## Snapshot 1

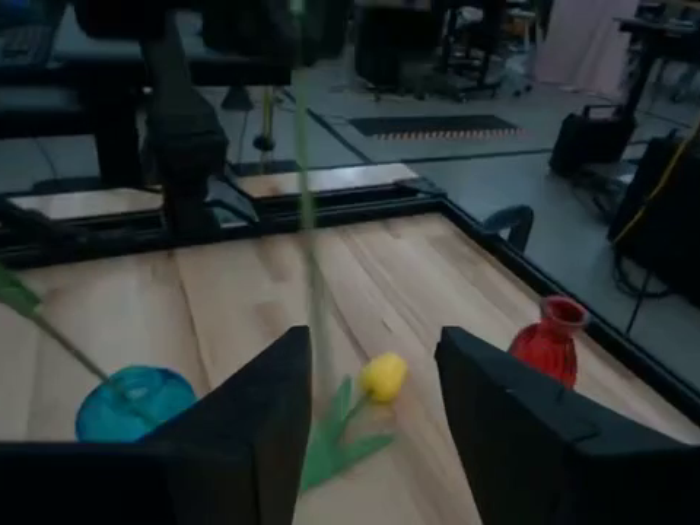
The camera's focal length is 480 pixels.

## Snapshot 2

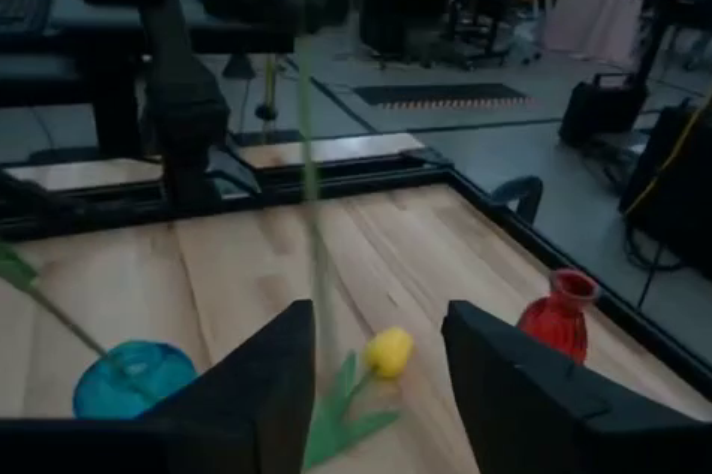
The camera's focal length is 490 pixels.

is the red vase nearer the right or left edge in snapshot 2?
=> right
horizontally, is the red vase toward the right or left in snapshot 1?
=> right
